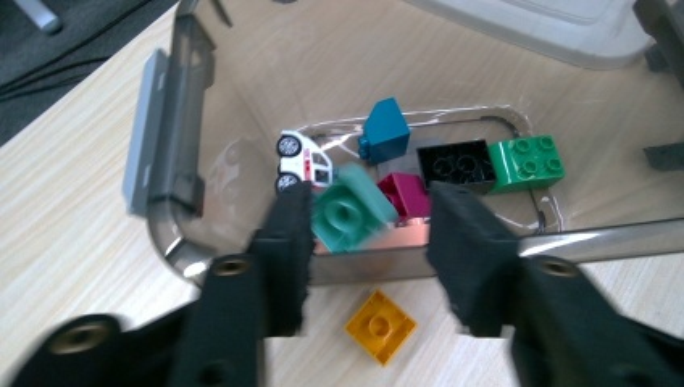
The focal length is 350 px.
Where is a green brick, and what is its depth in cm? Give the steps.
Pixel: (526, 157)
Endpoints: (494, 167), (560, 159)
Size in pixels = sqrt((560 - 494)**2 + (167 - 159)**2) = 66 px
Physical size ~ 4.3 cm
Distance = focal length * physical size / size in pixels = 350 * 4.3 / 66 = 22.8 cm
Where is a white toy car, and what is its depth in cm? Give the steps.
Pixel: (305, 162)
Endpoints: (281, 161), (331, 161)
Size in pixels = 331 - 281 = 50 px
Physical size ~ 3.4 cm
Distance = focal length * physical size / size in pixels = 350 * 3.4 / 50 = 23.8 cm
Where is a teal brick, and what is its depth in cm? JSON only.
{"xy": [355, 210], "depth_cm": 16.9}
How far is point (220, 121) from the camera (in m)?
0.183
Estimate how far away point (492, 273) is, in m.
0.076
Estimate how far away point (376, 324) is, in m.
0.211
